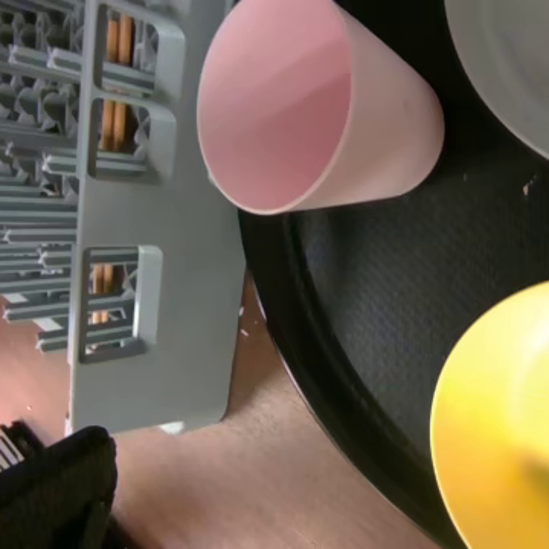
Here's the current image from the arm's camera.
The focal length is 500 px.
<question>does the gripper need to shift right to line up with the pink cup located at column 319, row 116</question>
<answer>no</answer>
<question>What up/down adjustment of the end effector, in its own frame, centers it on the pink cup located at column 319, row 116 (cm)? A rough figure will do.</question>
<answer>up 4 centimetres</answer>
